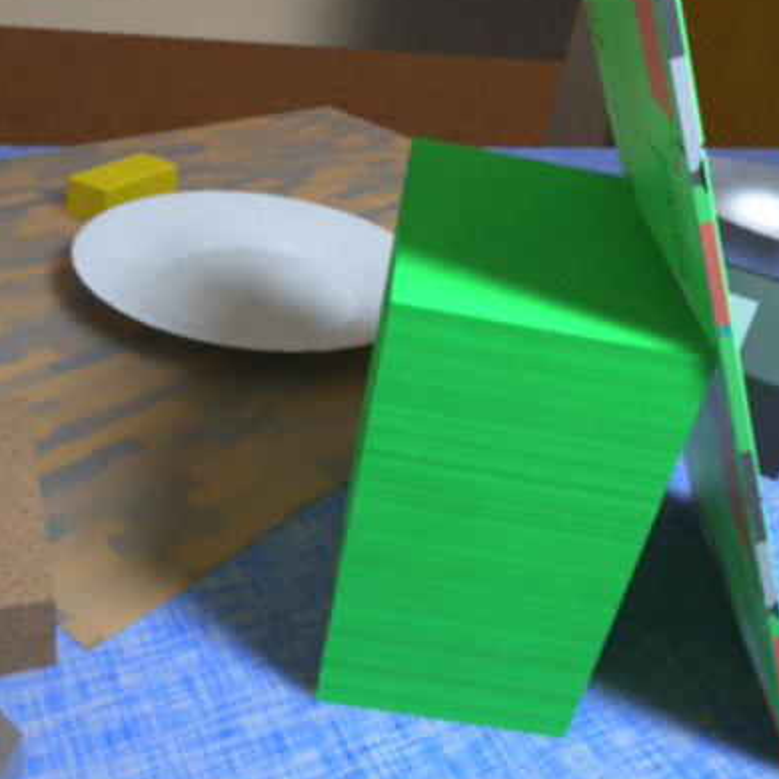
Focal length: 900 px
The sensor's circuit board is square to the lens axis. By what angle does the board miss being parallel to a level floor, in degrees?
58
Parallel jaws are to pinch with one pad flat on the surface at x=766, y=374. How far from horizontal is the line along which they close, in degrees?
0
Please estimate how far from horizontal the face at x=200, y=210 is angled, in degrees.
28
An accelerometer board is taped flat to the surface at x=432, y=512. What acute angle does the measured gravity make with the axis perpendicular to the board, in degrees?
90
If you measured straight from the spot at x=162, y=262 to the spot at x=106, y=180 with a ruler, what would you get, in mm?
74
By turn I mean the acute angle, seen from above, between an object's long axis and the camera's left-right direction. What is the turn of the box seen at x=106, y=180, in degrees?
65
